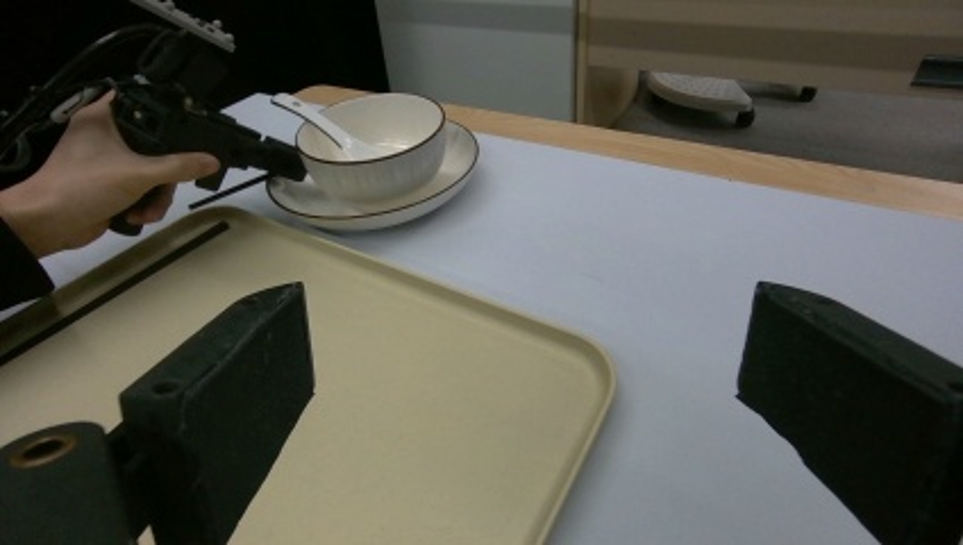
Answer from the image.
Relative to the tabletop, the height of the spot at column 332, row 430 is 0 mm.
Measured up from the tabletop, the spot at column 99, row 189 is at 80 mm.
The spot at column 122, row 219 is 48 mm above the tabletop.
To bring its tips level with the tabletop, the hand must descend 142 mm.
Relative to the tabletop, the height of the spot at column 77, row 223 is 64 mm.
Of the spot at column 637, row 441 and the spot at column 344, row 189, the spot at column 637, row 441 is lower.
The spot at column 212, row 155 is 78 mm above the tabletop.
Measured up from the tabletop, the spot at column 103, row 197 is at 75 mm.
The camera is 221 mm above the tabletop.
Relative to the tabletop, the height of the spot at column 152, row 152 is 91 mm.
